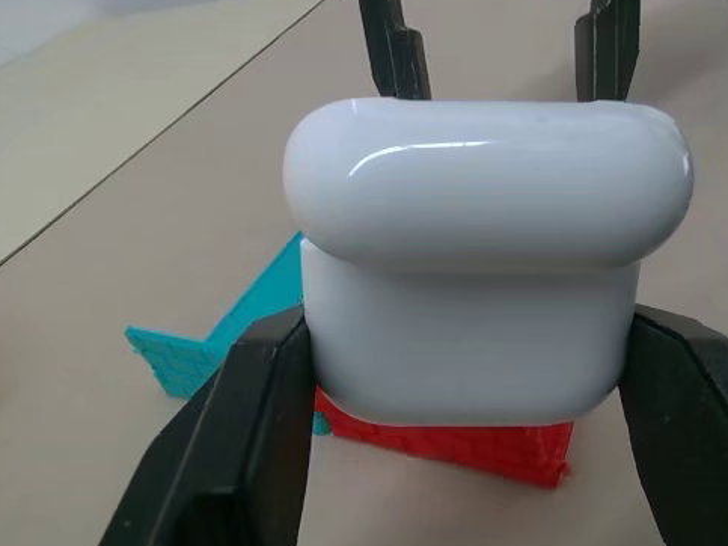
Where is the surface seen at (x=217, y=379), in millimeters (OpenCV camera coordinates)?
(-18, 13, 73)

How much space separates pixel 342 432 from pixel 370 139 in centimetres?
12.7

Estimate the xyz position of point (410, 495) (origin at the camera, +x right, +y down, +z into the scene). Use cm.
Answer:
(1.3, 6.1, 16.1)

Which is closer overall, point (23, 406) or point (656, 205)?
point (656, 205)

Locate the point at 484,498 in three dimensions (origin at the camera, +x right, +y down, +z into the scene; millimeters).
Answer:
(32, 60, 154)

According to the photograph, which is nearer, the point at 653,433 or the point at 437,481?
the point at 653,433

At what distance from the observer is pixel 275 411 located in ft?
0.229

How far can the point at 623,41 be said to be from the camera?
0.513ft

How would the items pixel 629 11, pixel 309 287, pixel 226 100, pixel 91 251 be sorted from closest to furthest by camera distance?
pixel 309 287, pixel 629 11, pixel 91 251, pixel 226 100

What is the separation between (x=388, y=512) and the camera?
6.21 inches

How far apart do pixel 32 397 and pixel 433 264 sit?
216 mm

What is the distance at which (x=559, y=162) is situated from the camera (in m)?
0.065

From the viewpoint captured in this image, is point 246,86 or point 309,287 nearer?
point 309,287

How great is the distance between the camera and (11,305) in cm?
29.5

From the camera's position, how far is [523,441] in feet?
0.478

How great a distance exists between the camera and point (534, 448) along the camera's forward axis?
0.476ft

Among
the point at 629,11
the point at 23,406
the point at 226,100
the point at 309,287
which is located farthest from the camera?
the point at 226,100

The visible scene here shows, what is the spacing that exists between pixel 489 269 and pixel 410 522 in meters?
0.105

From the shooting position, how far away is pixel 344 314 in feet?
0.276

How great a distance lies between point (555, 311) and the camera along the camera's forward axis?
82 millimetres

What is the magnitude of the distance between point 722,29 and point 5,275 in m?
0.438

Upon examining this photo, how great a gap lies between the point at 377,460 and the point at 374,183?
12.5cm
